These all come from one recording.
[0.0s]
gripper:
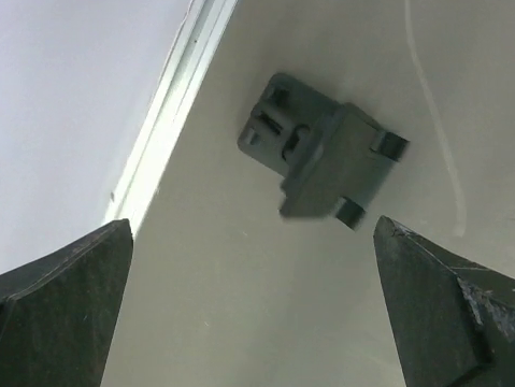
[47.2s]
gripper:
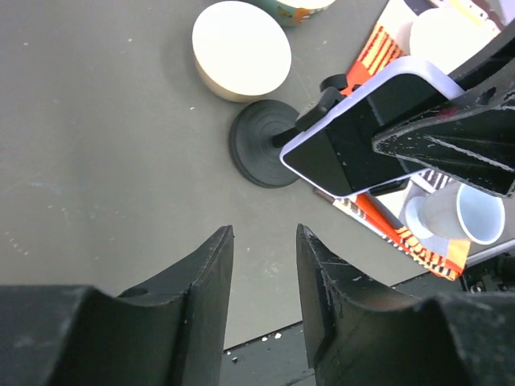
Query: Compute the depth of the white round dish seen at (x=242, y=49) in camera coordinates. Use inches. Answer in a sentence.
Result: The image puts the white round dish seen at (x=242, y=49) at a depth of 13.9 in.
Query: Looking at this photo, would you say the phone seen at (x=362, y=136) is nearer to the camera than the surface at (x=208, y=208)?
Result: yes
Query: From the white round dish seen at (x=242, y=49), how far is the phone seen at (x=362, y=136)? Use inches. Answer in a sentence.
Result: Going straight from the white round dish seen at (x=242, y=49) to the phone seen at (x=362, y=136) covers 8.3 in.
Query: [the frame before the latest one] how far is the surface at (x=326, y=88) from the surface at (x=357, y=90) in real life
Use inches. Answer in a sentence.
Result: As the crow flies, the surface at (x=357, y=90) to the surface at (x=326, y=88) is 0.9 in.
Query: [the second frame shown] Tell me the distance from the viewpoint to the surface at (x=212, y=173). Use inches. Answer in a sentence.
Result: The estimated depth of the surface at (x=212, y=173) from the camera is 15.0 in.
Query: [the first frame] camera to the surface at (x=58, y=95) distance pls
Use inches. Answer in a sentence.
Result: Relative to the camera, the surface at (x=58, y=95) sits at a depth of 10.9 in.
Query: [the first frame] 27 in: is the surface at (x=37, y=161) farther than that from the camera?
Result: no
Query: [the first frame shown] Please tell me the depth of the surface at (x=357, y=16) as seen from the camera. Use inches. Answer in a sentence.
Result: The range from the camera to the surface at (x=357, y=16) is 12.3 in.
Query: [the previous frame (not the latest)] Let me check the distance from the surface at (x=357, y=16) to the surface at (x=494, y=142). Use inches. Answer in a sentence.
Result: Measured point to point, the surface at (x=357, y=16) and the surface at (x=494, y=142) are 5.4 in apart.
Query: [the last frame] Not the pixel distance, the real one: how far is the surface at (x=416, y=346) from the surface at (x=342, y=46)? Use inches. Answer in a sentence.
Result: A string stretched from the surface at (x=416, y=346) to the surface at (x=342, y=46) would measure 20.6 in.
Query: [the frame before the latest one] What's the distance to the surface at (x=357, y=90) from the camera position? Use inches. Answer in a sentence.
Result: The surface at (x=357, y=90) sits 12.6 in from the camera.
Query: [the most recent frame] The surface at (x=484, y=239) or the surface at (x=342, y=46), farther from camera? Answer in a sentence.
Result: Between the surface at (x=484, y=239) and the surface at (x=342, y=46), the greater distance from the camera belongs to the surface at (x=342, y=46).
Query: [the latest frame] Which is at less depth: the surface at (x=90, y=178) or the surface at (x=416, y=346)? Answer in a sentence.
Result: The nearer to the camera, of the surface at (x=90, y=178) and the surface at (x=416, y=346), is the surface at (x=416, y=346).
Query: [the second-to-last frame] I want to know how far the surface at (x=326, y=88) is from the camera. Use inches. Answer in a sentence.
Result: The depth at the surface at (x=326, y=88) is 12.8 in.
